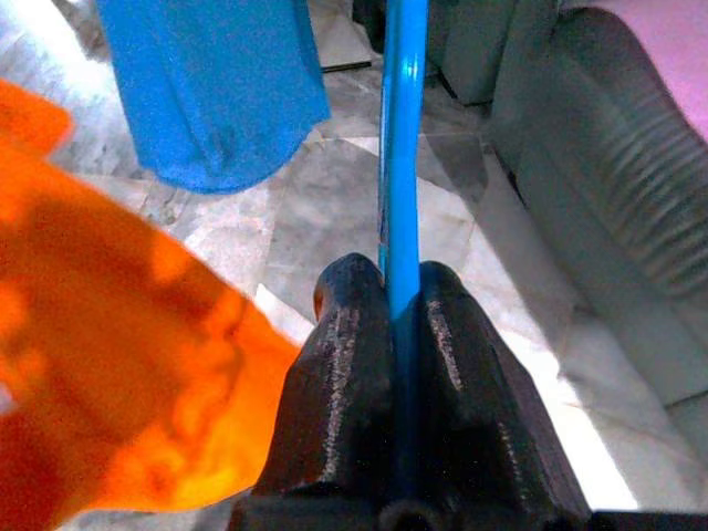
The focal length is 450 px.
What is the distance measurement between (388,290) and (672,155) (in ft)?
2.119

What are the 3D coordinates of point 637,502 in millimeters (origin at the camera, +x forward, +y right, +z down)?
(721, 455, 395)

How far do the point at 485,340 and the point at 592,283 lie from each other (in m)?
0.857

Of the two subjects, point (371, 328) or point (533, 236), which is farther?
point (533, 236)

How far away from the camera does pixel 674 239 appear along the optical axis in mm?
584

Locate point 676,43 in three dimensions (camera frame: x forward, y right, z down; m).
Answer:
(0.605, 0.432, -0.288)

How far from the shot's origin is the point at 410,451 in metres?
0.064

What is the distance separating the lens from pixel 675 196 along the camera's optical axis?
22.55 inches

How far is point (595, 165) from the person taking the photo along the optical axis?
0.684 meters

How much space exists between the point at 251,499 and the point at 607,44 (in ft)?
2.491

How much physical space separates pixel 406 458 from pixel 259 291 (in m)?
0.843

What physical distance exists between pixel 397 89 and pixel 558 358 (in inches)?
34.33

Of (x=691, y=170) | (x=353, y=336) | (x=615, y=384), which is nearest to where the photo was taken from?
(x=353, y=336)

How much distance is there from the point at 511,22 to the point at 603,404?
29.92 inches

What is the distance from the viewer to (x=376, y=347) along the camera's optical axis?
0.066m

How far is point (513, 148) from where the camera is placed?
96.8cm

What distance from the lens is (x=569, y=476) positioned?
0.216ft

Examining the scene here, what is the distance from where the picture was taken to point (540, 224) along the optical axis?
925mm

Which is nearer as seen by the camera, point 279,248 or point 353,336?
point 353,336

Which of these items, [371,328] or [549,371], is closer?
[371,328]

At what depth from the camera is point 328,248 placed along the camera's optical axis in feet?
3.095

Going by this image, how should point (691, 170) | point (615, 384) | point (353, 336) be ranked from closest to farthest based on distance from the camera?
point (353, 336) < point (691, 170) < point (615, 384)

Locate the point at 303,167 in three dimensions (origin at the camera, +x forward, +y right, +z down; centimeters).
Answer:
(106.7, -12.2, -21.5)
